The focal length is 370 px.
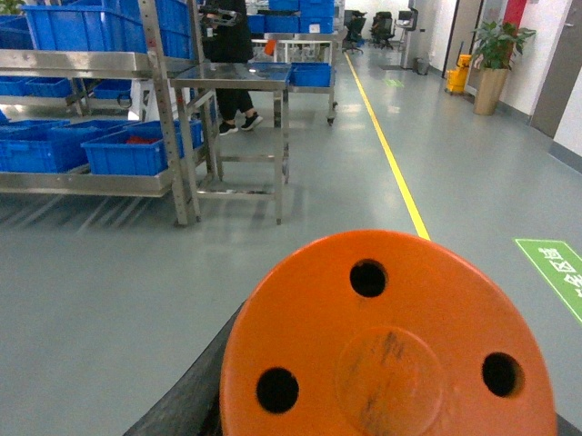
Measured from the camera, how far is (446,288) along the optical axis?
0.07 meters

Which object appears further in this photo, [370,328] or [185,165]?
[185,165]

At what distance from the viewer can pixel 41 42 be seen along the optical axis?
58.48 inches

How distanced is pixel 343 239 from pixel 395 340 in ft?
0.08

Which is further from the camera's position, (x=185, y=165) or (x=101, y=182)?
(x=185, y=165)

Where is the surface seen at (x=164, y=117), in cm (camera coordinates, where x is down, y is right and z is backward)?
(-52.0, -63.2, -174.1)

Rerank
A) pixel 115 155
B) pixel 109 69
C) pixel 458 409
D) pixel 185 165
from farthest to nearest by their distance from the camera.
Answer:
pixel 185 165
pixel 115 155
pixel 109 69
pixel 458 409

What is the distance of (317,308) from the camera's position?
0.246ft

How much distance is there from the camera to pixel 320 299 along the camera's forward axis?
0.248ft

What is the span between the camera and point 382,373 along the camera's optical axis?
69 mm

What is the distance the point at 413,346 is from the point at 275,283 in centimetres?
3.0

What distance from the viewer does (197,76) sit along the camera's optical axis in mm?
1794

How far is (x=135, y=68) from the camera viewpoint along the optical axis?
150.8 cm

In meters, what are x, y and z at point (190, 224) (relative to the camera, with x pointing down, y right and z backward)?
(-0.008, -0.612, -2.110)

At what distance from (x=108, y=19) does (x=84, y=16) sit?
9.0cm

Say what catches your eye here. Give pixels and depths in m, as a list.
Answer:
- orange cap (392, 364): 0.070 m

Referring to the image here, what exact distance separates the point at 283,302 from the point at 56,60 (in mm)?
1865

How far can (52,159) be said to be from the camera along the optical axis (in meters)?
1.81
